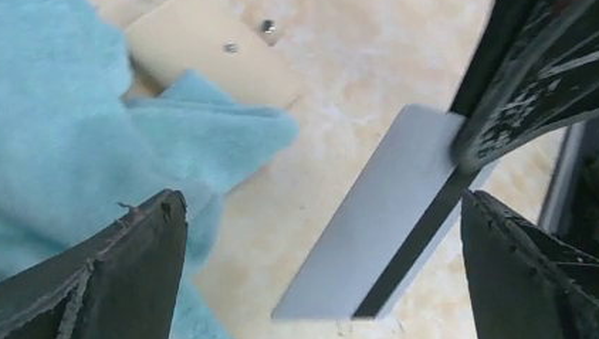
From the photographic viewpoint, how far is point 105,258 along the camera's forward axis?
99 millimetres

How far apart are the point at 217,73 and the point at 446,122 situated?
23.6 cm

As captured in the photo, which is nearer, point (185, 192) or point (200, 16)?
point (185, 192)

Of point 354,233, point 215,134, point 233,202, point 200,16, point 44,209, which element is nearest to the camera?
point 354,233

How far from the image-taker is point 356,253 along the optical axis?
19.8cm

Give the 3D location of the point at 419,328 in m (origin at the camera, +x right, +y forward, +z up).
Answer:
(0.074, 0.384, -0.098)

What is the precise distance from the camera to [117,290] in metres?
0.10

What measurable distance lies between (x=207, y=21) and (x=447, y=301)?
9.46 inches

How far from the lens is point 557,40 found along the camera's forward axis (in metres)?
0.16

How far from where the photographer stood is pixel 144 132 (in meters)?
0.34

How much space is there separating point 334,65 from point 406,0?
0.12 meters

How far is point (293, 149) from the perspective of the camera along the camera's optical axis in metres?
0.41

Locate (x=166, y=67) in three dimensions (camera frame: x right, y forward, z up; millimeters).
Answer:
(-82, 380, 64)

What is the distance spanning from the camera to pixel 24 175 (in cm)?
26.4

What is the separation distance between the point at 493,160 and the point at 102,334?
0.431 feet

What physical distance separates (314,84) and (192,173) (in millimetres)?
139

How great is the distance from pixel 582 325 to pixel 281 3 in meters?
0.42

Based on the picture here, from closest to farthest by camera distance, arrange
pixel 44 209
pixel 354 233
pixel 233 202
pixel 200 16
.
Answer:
pixel 354 233 < pixel 44 209 < pixel 233 202 < pixel 200 16

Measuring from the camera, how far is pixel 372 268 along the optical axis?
207mm

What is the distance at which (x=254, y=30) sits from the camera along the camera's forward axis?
1.450 ft

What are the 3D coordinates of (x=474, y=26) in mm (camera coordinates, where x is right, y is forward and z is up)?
(162, 552, 132)

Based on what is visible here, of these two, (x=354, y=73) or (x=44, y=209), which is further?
(x=354, y=73)

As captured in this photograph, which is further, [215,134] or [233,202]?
[233,202]
